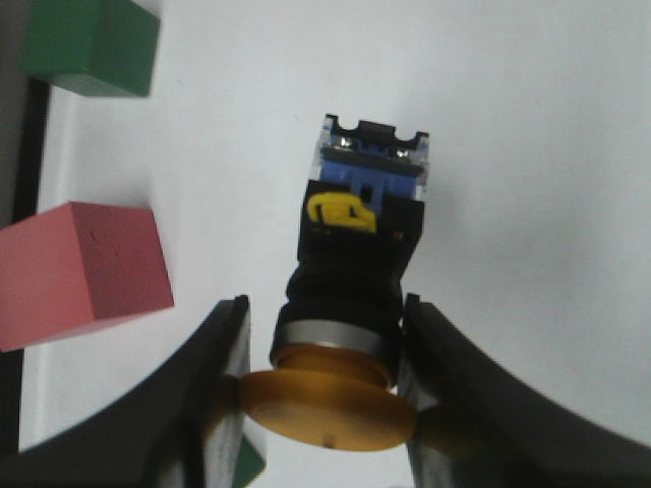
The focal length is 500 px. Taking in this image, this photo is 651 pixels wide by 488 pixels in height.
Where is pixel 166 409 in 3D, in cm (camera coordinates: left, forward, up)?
(2.2, 6.8, -2.5)

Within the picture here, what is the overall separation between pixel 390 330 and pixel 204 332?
3.8 centimetres

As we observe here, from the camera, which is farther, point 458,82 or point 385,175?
point 458,82

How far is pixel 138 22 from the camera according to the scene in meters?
0.28

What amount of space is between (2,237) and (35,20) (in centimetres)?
11.4

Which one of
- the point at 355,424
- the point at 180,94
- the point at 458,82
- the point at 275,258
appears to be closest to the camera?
the point at 355,424

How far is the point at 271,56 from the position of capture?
0.883 feet

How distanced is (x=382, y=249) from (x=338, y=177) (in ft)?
0.07

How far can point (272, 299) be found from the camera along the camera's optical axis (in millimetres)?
262

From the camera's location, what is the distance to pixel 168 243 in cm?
28.5

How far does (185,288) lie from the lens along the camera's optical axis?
28.0cm

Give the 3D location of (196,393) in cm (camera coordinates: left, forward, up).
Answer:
(1.9, 7.4, -2.5)

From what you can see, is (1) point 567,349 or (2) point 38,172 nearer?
(1) point 567,349

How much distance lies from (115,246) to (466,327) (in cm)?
17.4

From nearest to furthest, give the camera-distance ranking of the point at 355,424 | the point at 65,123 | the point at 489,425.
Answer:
the point at 489,425
the point at 355,424
the point at 65,123

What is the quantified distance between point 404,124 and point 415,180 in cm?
12.4

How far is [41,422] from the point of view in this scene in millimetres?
312

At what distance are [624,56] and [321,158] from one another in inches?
6.25

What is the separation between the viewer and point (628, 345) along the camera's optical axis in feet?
0.68

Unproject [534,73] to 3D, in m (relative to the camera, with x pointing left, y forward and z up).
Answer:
(-0.092, 0.222, 0.065)

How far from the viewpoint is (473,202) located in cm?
22.9

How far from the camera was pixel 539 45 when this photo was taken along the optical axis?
222 mm

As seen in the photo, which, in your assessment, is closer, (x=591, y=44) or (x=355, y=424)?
(x=355, y=424)
